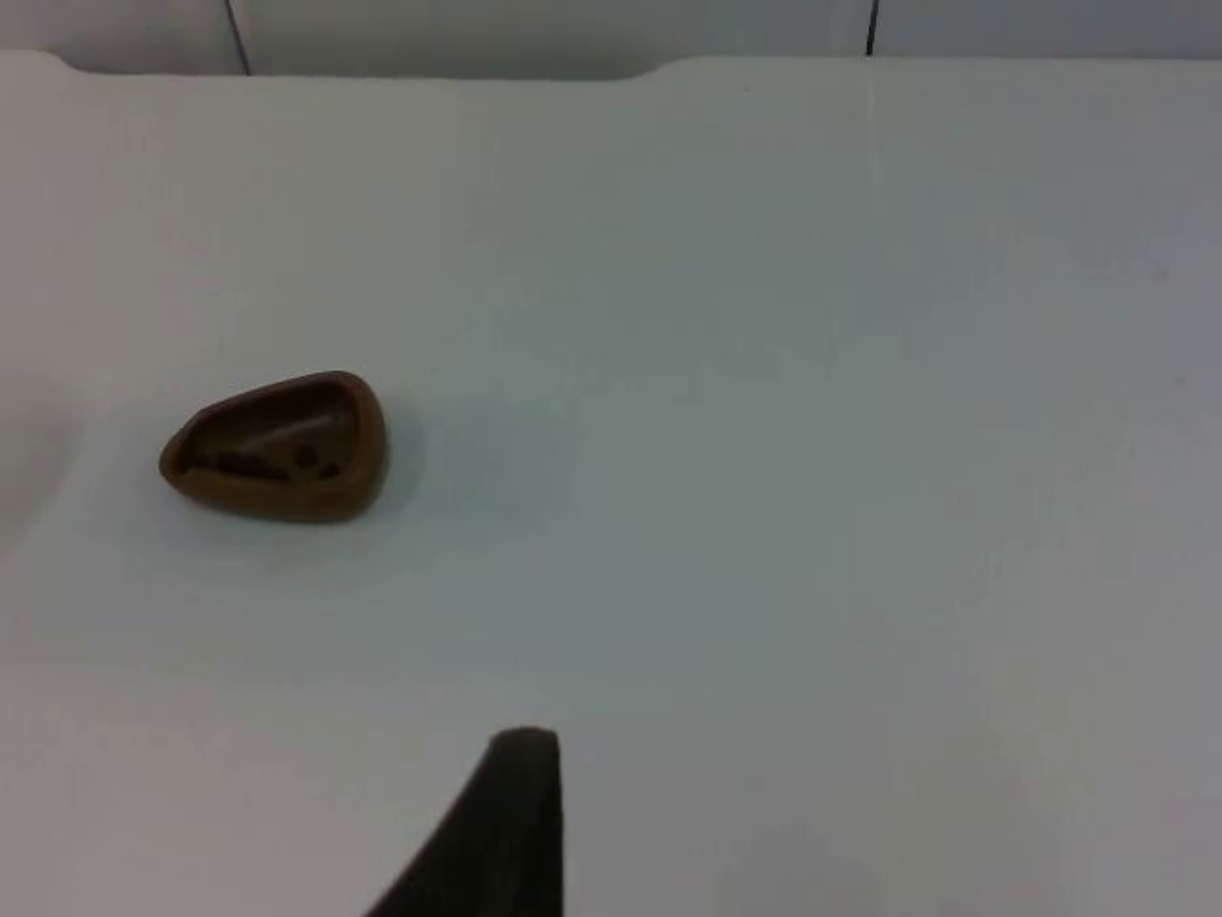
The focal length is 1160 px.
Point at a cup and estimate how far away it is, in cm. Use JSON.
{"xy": [277, 446], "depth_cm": 50.8}
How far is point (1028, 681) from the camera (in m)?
0.432
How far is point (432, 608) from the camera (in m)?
0.464
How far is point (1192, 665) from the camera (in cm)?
43.4
